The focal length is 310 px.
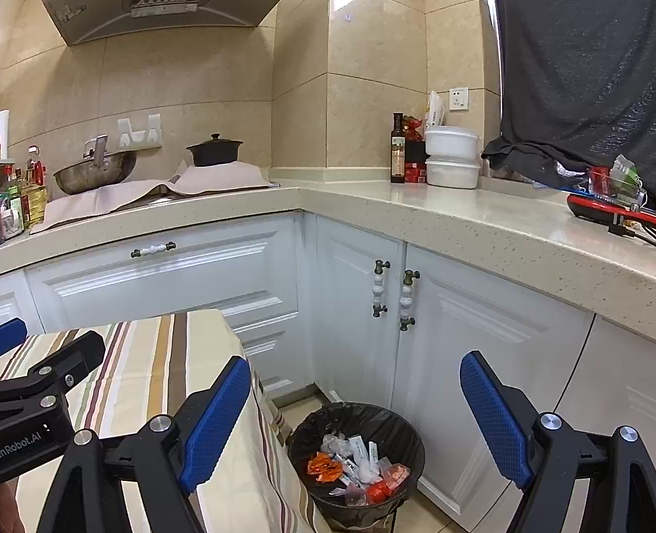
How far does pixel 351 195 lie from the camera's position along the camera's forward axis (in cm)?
60.5

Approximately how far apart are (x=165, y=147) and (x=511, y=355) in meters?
1.318

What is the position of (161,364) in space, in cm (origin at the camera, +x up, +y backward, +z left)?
(-15.7, -43.6, 27.8)

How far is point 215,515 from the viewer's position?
0.682 ft

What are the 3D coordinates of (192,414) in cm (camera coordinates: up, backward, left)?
(-4.6, -8.2, 4.4)

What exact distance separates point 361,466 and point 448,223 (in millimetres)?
505

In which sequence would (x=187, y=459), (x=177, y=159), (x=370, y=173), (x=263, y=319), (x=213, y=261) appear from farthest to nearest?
(x=177, y=159), (x=370, y=173), (x=263, y=319), (x=213, y=261), (x=187, y=459)

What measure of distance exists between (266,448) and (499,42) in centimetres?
136.6

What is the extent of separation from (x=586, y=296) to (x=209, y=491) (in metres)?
0.453

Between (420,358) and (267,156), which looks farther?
(267,156)

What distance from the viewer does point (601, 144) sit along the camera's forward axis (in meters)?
0.559

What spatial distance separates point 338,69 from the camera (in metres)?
0.838

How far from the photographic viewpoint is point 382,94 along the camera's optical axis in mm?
941

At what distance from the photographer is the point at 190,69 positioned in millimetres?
1001

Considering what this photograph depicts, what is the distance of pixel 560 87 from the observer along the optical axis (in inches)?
24.93

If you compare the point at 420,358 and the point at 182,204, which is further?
the point at 182,204

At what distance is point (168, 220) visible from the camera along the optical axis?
26.01 inches
